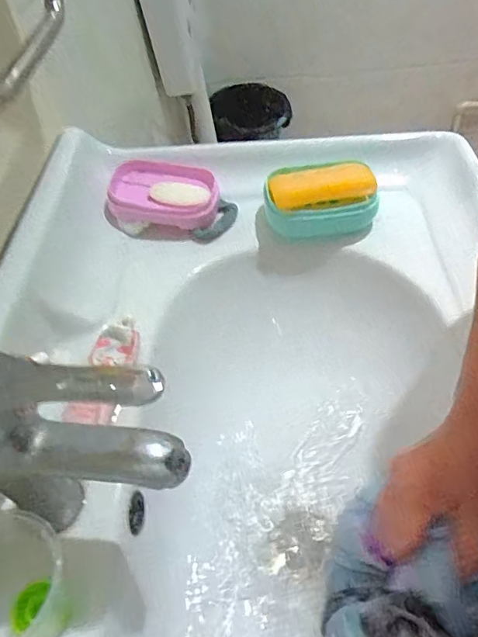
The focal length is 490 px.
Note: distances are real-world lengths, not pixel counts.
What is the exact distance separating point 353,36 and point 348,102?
201 mm

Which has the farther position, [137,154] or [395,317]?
[137,154]

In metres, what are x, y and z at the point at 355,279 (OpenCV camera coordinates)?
(0.126, -0.043, 0.521)

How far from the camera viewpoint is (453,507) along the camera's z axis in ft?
1.03

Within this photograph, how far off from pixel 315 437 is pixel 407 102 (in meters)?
1.50

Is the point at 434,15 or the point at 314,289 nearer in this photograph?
the point at 314,289

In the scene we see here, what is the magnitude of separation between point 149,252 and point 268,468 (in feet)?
0.85

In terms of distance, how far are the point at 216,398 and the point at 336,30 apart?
4.617ft

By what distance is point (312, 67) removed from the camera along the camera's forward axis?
4.987 feet

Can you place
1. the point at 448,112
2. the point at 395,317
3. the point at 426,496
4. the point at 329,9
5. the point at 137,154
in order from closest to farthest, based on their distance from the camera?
the point at 426,496 < the point at 395,317 < the point at 137,154 < the point at 329,9 < the point at 448,112

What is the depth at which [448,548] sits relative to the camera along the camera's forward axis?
0.31 meters

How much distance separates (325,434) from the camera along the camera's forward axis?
1.666 feet

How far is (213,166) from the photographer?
0.56 m

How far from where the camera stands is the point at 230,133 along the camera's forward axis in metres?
1.54

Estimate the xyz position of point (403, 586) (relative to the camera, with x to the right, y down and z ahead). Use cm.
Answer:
(10.3, 16.8, 31.4)

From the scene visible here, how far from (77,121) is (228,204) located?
72.3 cm

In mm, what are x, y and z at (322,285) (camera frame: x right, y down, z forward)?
(91, -36, 525)

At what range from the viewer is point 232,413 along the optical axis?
20.14 inches

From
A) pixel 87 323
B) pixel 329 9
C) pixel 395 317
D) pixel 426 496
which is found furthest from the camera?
pixel 329 9

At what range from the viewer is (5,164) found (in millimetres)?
573

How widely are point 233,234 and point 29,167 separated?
26.7 centimetres

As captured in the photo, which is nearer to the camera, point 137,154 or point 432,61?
point 137,154

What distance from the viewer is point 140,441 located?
29.2cm
